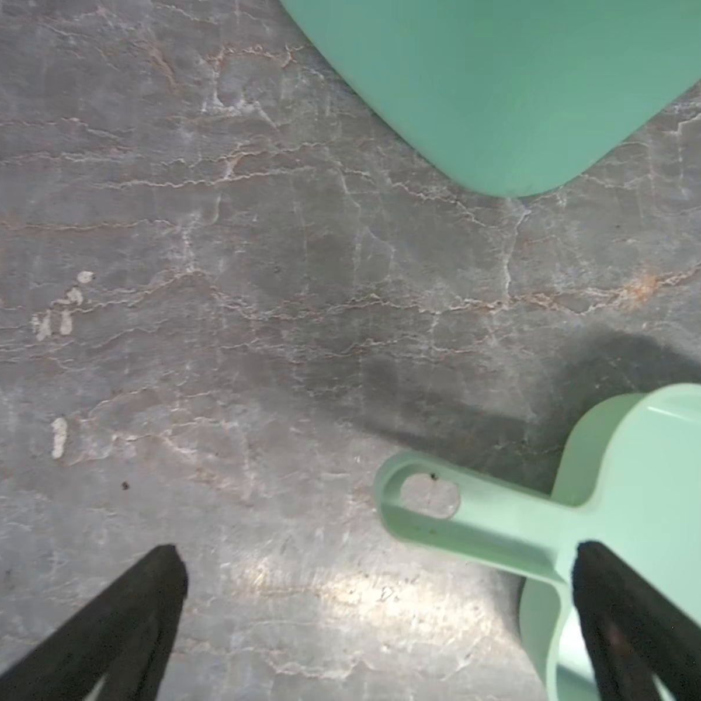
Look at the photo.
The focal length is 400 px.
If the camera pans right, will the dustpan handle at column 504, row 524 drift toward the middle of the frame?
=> Yes
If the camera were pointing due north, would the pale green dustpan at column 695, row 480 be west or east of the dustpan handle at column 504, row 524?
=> East
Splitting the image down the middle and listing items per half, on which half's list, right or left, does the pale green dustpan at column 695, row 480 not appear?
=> Left
